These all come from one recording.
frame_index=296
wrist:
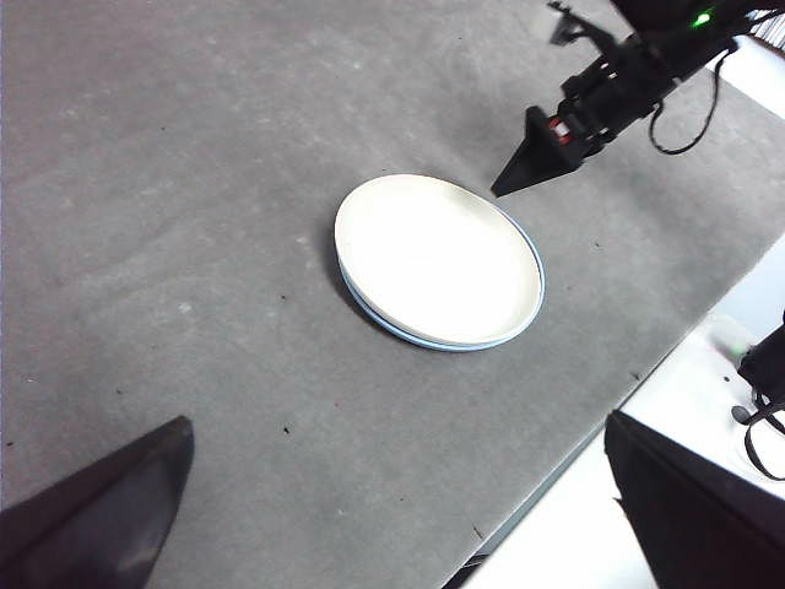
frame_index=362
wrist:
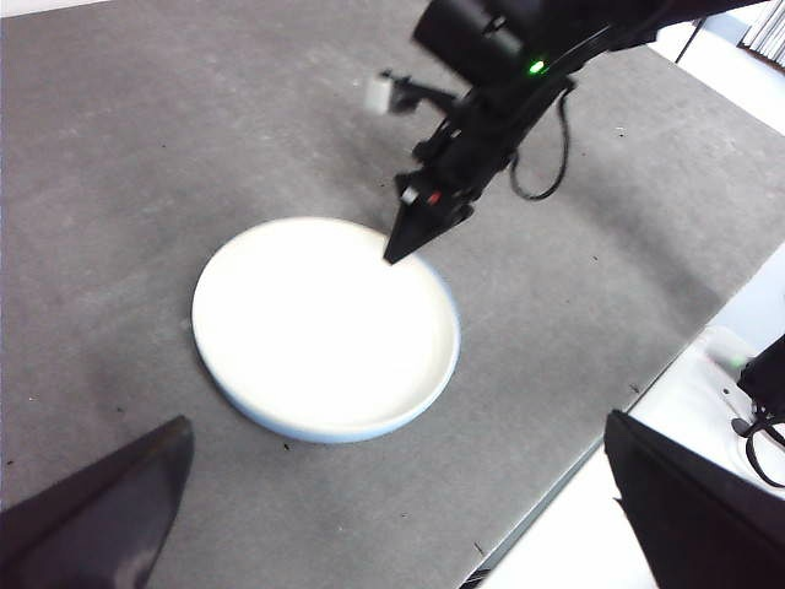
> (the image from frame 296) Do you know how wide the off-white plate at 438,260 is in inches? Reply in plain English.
Somewhere near 8.0 inches.
